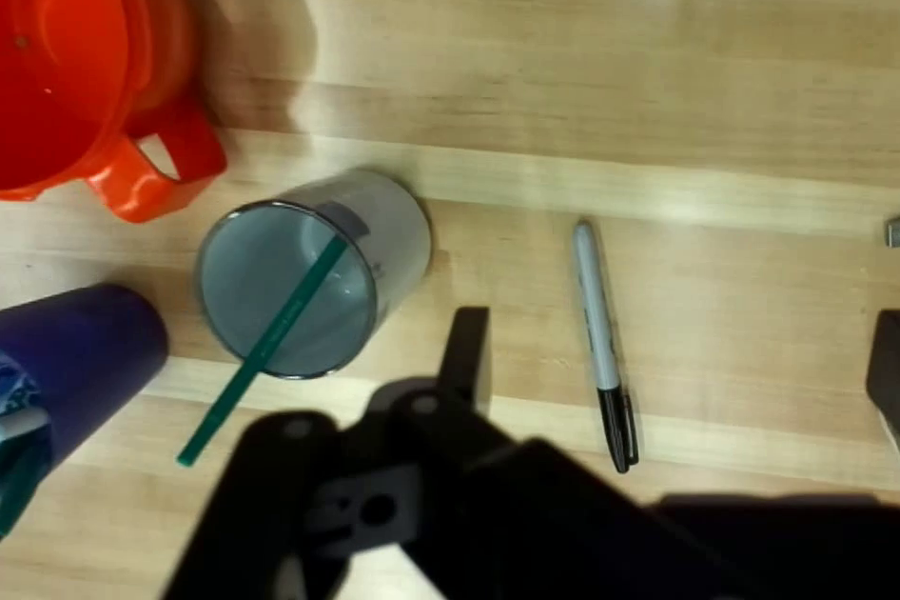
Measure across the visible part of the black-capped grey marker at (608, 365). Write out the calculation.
Actual size: about 13.9 cm
Endpoints: (581, 219), (628, 471)
Size in the image = sqrt((628 - 581)^2 + (471 - 219)^2) = 256 px
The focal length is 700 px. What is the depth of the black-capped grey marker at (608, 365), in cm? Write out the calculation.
Depth = focal length * actual size / size in the image = 700 * 13.9 / 256 = 38.0 cm
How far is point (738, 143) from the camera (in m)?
0.333
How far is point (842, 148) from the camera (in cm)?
32.9
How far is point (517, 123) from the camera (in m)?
0.341
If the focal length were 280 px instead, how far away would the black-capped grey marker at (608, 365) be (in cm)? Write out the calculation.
Depth = focal length * actual size / size in the image = 280 * 13.9 / 256 = 15.2 cm
